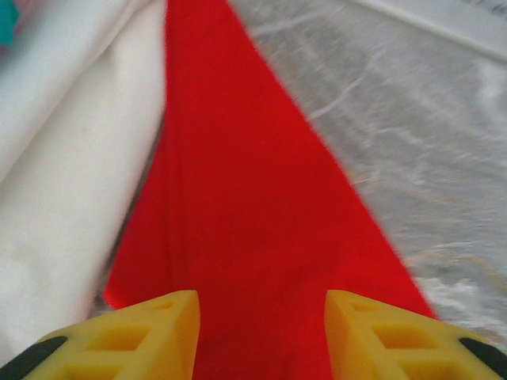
axial distance tip to the red cloth at (250, 218) = 0.029 metres
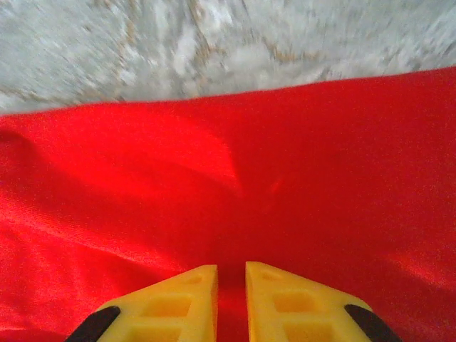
axial distance tip to the red cloth at (323, 182) = 0.010 metres
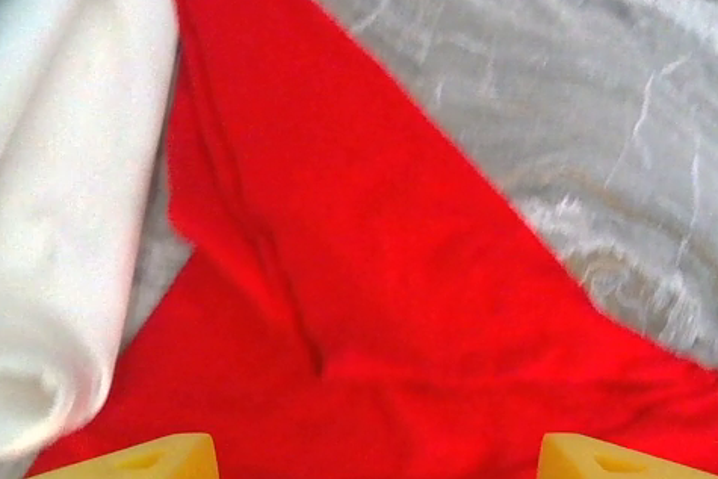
axial distance tip to the red cloth at (377, 342) = 0.076 metres
